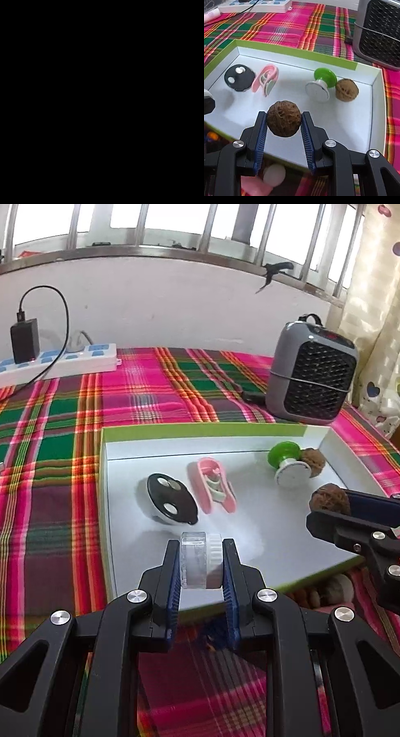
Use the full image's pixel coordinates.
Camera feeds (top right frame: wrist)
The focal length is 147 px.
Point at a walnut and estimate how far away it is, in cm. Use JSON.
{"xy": [283, 121], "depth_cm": 10.7}
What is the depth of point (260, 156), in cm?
7.8
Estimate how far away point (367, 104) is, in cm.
17.3
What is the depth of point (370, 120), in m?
0.16
